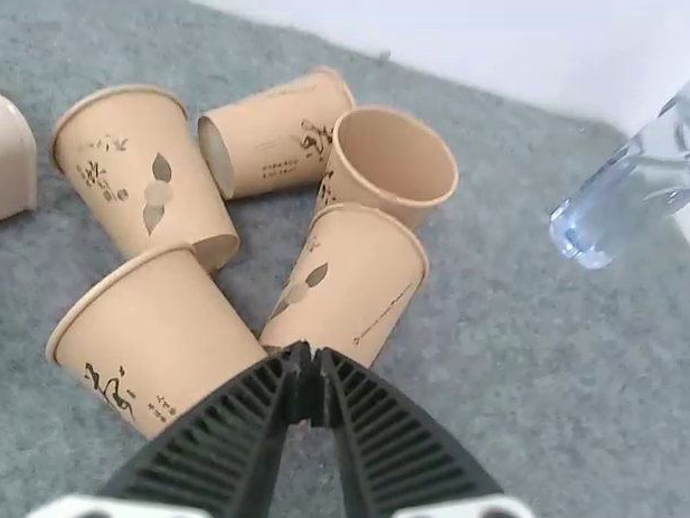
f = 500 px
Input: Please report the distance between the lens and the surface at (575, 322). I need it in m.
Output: 0.370
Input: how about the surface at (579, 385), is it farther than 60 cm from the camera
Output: no
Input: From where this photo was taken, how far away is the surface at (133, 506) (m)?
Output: 0.073
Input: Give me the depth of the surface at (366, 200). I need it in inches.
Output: 10.3
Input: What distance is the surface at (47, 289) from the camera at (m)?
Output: 0.253
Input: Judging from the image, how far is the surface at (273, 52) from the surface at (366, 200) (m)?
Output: 0.233
